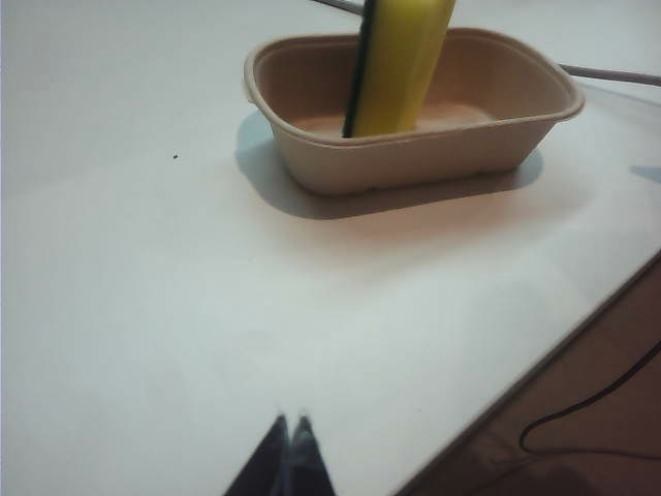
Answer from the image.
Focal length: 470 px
Operator: For my depth test, please say which of the spot at 637,245 and the spot at 92,59 is the farther object.
Robot: spot at 92,59
Operator: Is the box at 414,155 less than 6 in away from where the picture was taken? True or false?
Robot: false
Operator: How far into the scene is the spot at 380,272, counting from the camera? Use inches. Just the number.
Robot: 9.1
Operator: Measured from the camera, is the spot at 402,129 farther than the spot at 340,16? True or false?
Robot: false
